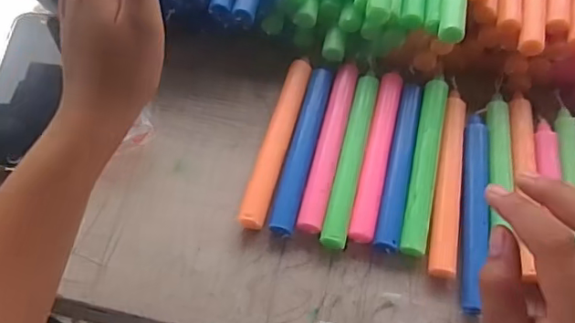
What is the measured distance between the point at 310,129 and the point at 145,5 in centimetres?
18.2

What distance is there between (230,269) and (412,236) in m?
0.137

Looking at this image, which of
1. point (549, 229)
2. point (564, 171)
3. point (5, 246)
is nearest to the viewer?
point (549, 229)

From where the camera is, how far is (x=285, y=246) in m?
0.413

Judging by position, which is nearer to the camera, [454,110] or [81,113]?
[81,113]

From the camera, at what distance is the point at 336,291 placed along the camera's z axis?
398 mm

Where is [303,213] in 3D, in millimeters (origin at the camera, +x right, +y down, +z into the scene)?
(12, 40, 411)

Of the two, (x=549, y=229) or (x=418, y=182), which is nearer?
(x=549, y=229)

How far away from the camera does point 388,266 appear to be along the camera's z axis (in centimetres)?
40.9

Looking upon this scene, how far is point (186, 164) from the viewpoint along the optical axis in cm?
44.2

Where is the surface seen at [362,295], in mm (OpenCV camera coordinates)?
(55, 98, 398)

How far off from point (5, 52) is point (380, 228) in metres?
0.355

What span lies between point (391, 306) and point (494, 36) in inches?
9.43

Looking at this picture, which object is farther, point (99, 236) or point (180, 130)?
point (180, 130)

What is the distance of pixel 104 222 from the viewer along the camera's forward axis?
41.5cm

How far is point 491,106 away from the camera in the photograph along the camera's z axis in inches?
18.24

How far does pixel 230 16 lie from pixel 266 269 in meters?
0.206

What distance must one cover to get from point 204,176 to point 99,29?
6.34 inches

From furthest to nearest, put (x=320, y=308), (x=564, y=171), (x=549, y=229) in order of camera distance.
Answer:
(x=564, y=171) → (x=320, y=308) → (x=549, y=229)

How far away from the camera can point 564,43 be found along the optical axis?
44.8 centimetres

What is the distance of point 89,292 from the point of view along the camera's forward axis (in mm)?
393

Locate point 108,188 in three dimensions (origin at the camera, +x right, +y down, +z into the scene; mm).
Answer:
(-141, 21, 427)

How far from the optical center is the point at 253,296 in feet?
1.300
